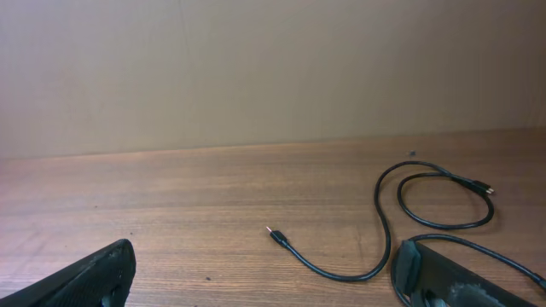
**Between the plug at pixel x=275, y=234 and the spot at pixel x=439, y=294, how far is it? [centimeters]**
approximately 29.8 cm

**I'd like the distance from the camera to the spot at pixel x=43, y=67. [centimeters]**
approximately 60.8 cm

**nearer the camera? the spot at pixel x=142, y=60 or the plug at pixel x=275, y=234**
the plug at pixel x=275, y=234

**What's the length of the vector from the spot at pixel x=43, y=67 to the spot at pixel x=142, y=60? [centimeters]**
approximately 23.6 cm

**checking depth order, the beige wall at pixel x=273, y=68 or the spot at pixel x=439, y=294 nearer the camera?**
the spot at pixel x=439, y=294

